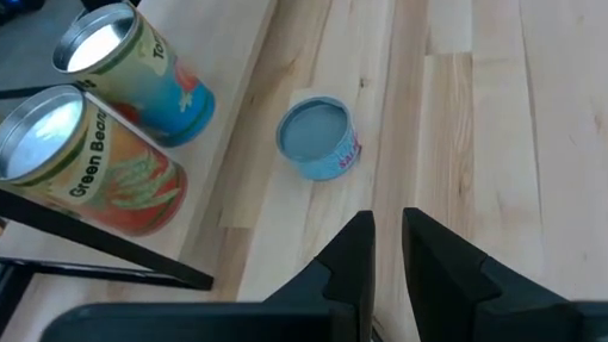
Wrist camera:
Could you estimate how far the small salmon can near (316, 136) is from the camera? 12.8 inches
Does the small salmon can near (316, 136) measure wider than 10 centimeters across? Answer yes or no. no
